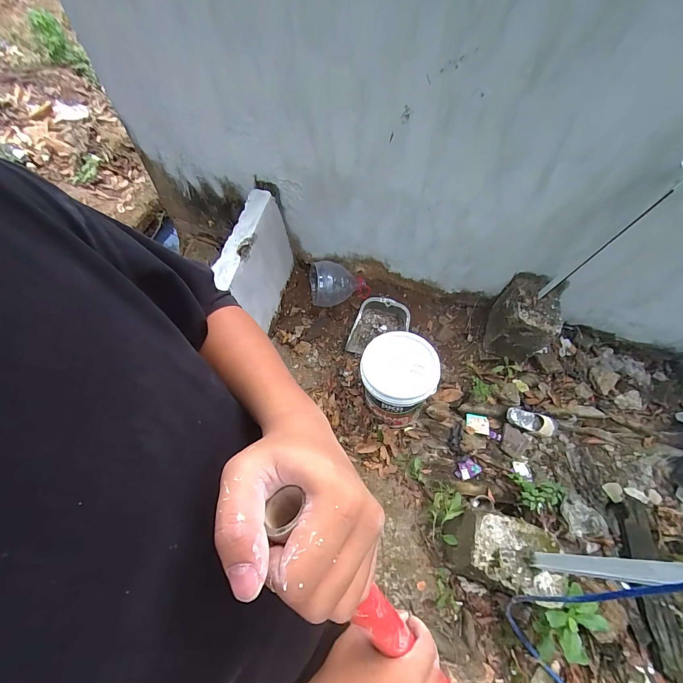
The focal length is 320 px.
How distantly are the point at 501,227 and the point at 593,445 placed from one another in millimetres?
1097

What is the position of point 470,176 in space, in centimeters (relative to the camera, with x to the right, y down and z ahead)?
(47.7, -61.2, 119.6)

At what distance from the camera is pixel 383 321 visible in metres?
1.78

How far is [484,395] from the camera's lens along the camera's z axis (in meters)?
1.57

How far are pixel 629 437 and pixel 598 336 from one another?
19.80 inches

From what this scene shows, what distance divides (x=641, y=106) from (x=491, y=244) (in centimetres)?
61.4

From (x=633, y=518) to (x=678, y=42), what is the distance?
1.59 m

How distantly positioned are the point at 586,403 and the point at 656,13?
140.1cm

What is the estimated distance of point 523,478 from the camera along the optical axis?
1.40m

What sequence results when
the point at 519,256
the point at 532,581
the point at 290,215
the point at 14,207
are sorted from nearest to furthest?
the point at 14,207, the point at 532,581, the point at 519,256, the point at 290,215

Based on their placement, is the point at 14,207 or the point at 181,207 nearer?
the point at 14,207

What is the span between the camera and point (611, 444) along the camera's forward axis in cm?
149.0

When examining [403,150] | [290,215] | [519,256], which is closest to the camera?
[403,150]

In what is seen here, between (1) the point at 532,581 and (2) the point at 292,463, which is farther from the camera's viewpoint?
(1) the point at 532,581

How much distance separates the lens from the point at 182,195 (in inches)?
68.23

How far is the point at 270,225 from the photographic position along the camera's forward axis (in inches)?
60.19

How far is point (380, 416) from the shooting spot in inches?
57.71

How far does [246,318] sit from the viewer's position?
14.17 inches

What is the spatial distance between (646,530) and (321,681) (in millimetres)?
1649

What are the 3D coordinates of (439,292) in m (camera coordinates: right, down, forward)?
(0.541, -0.273, 1.786)

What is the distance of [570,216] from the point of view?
1.22m

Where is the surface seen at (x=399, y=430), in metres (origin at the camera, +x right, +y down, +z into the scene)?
(0.274, 0.424, 1.531)

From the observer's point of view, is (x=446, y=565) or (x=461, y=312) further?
(x=461, y=312)
